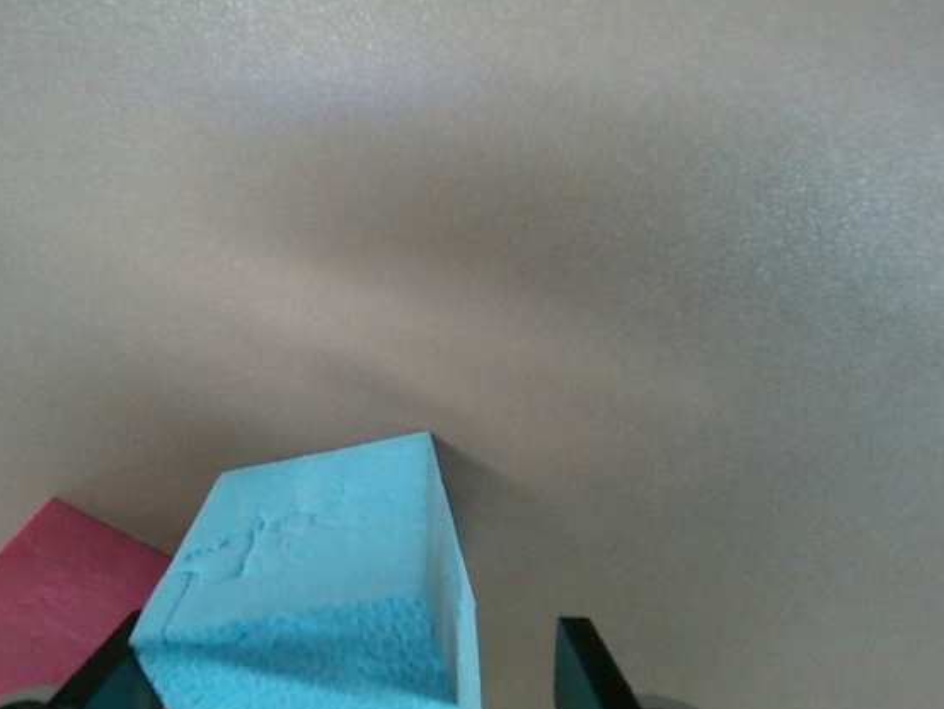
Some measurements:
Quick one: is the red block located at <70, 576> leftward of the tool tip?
Yes.
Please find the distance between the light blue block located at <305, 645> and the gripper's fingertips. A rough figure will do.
About 4 cm from the light blue block located at <305, 645>.
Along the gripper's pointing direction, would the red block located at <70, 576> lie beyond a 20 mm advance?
No.
